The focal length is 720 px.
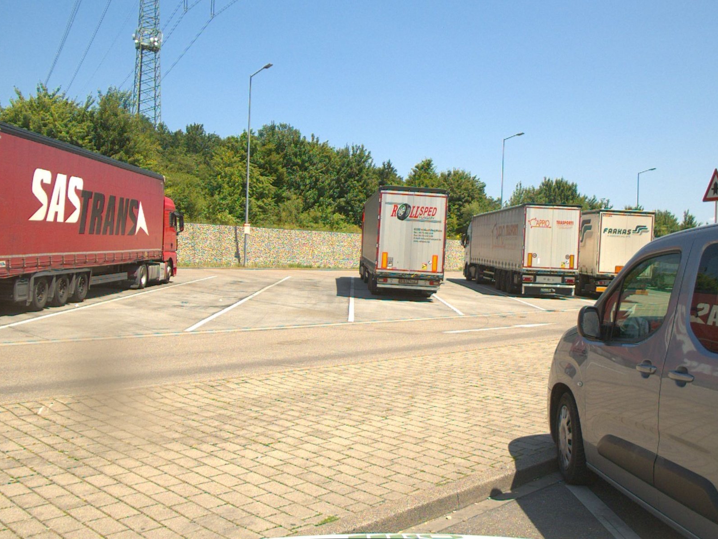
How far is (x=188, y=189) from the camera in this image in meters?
49.2

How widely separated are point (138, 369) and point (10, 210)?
792 centimetres

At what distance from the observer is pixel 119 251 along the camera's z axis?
75.8 ft

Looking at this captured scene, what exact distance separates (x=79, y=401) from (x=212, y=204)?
44.2 meters

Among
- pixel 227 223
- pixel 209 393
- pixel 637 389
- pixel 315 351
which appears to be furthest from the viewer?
pixel 227 223

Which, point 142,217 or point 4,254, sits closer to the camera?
point 4,254

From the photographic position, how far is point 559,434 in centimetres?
571

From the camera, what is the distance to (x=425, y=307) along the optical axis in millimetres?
24295

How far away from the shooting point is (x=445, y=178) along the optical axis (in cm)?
7350

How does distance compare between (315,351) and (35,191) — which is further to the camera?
(35,191)

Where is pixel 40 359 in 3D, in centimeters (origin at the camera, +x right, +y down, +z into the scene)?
(-474, 127, 1084)

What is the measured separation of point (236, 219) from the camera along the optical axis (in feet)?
167

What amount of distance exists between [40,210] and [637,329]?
52.3 ft

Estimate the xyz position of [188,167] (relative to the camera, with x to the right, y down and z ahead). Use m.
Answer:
(-12.22, -6.96, 51.94)

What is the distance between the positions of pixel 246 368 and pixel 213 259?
37.8 metres

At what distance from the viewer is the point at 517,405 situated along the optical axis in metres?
7.45

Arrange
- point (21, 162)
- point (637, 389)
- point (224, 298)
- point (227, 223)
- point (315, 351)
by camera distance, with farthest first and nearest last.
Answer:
1. point (227, 223)
2. point (224, 298)
3. point (21, 162)
4. point (315, 351)
5. point (637, 389)

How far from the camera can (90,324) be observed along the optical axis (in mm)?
16006

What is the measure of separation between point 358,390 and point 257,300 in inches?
639

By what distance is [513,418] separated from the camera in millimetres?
6771

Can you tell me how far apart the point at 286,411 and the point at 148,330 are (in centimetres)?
944

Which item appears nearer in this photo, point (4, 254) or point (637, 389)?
point (637, 389)

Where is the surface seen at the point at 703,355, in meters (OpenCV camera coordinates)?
(1.68, 0.40, 3.53)
